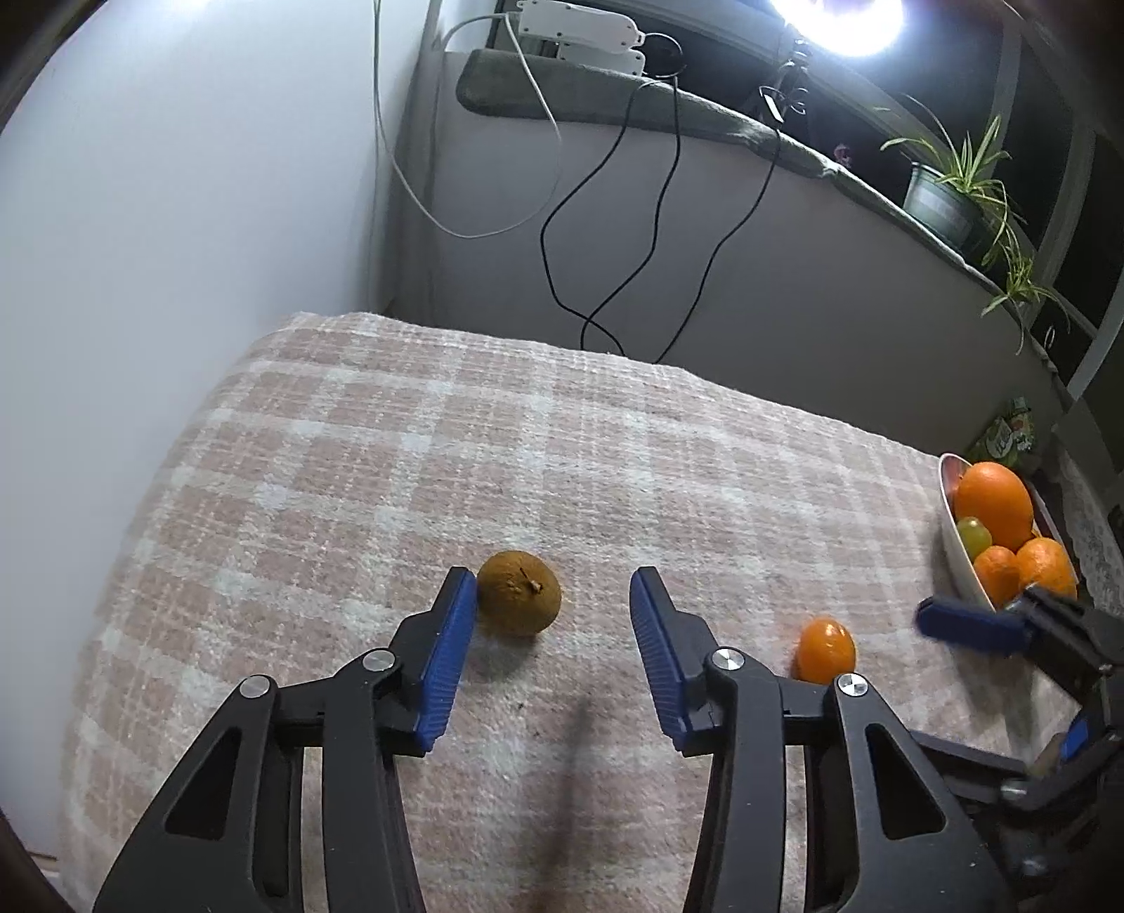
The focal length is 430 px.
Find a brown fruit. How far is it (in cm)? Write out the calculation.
Location: (520, 594)
Endpoints: (520, 550), (520, 639)
Apparent size = 639 - 550 = 89 px
Real size ≈ 2.7 cm
Depth = focal length × real size / apparent size = 430 × 2.7 / 89 = 13.0 cm
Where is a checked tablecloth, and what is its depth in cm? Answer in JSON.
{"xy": [492, 450], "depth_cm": 18.0}
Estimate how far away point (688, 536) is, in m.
0.17
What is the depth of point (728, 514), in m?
0.18
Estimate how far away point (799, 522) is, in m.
0.19
